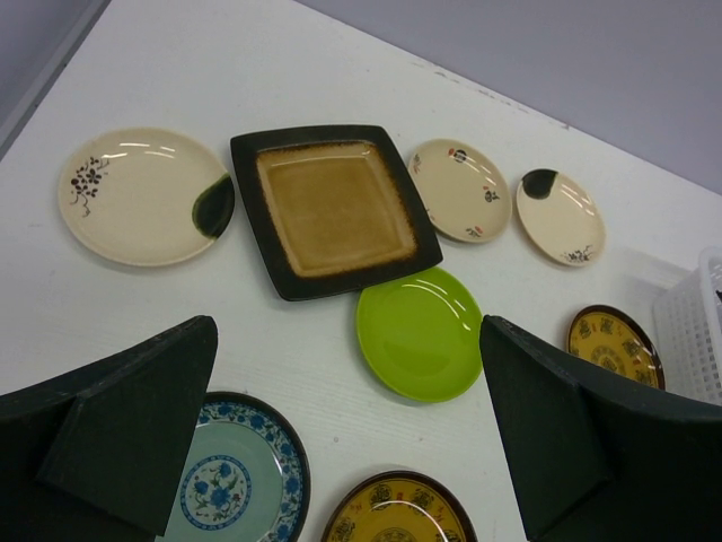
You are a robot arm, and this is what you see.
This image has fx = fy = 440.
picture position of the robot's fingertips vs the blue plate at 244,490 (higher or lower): higher
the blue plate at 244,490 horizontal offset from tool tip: left 91 mm
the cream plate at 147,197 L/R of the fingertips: left
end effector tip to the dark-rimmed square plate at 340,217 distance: 341 mm
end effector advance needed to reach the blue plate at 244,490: 8 mm
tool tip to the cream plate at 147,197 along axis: 239 mm
